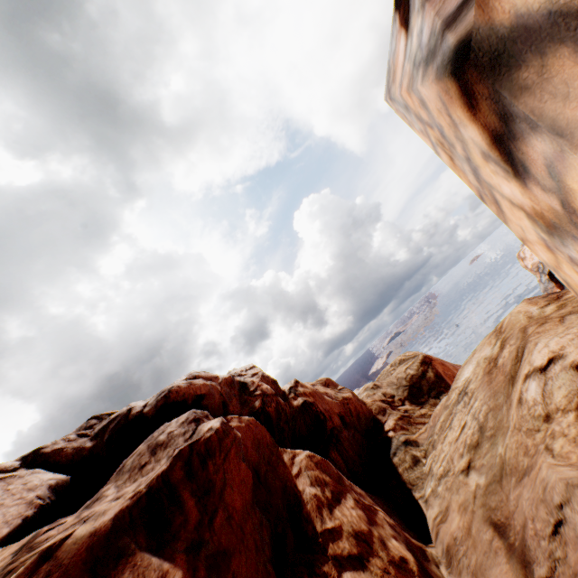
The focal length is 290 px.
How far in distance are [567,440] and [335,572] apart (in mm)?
6250

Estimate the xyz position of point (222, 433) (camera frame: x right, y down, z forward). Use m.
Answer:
(-1.98, 4.33, 8.62)

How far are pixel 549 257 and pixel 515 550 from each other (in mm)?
6997

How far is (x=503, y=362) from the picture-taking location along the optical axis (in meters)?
10.3

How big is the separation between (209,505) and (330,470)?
585 cm

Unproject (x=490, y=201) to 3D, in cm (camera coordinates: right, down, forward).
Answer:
(310, -134, 444)

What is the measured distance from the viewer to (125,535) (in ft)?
17.1

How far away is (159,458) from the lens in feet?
26.2

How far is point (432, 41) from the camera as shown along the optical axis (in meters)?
3.16

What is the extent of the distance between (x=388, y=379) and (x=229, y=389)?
54.3 ft

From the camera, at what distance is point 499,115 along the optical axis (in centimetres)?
232

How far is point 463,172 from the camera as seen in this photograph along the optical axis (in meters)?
4.72

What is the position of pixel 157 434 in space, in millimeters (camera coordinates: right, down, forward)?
(-4273, 4743, 9398)

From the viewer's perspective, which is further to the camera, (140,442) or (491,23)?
(140,442)

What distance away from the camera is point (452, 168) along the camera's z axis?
17.1 ft

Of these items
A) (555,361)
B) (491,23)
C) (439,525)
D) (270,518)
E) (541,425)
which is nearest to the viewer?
(491,23)

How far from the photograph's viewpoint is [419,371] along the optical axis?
23000 mm

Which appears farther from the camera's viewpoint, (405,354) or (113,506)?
(405,354)

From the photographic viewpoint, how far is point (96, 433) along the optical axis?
441 inches

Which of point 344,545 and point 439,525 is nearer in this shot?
point 344,545

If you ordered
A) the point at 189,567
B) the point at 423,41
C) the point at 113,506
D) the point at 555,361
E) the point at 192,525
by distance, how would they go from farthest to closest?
the point at 555,361, the point at 192,525, the point at 113,506, the point at 189,567, the point at 423,41

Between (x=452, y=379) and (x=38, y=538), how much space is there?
79.4 ft

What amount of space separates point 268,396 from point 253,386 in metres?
1.22
